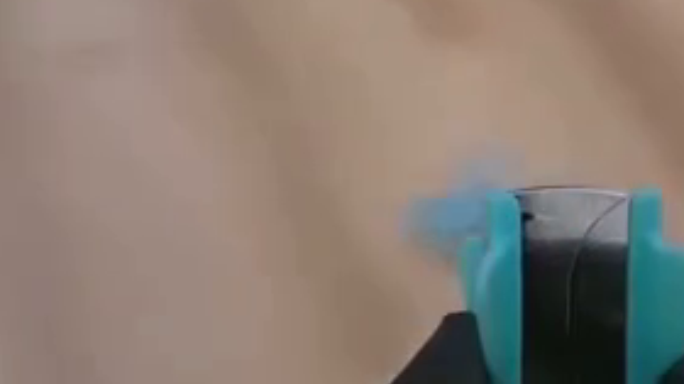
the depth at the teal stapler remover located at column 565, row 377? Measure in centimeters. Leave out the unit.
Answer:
8.9
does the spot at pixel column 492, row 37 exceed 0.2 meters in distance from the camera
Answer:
yes
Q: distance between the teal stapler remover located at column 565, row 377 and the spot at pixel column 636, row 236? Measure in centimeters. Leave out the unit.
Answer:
1.8
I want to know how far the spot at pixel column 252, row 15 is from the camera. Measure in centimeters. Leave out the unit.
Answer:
36.5
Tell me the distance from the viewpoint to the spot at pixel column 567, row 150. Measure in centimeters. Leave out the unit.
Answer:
27.9
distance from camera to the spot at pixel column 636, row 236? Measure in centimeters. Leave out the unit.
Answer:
8.8
